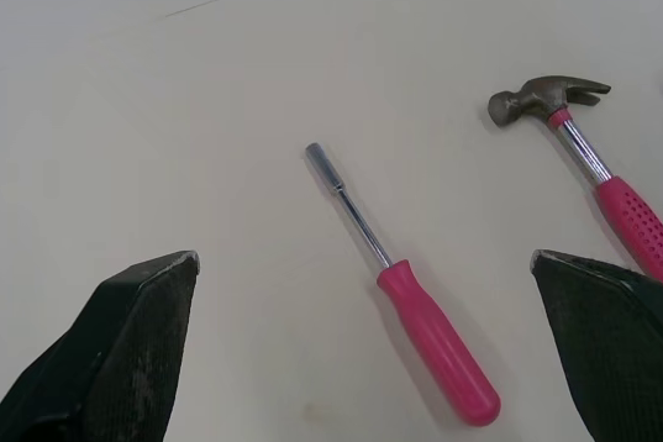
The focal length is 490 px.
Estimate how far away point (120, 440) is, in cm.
6.4
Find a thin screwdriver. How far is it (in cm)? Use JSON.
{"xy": [459, 375], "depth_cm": 22.6}
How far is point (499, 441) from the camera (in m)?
0.23
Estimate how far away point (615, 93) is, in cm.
31.5
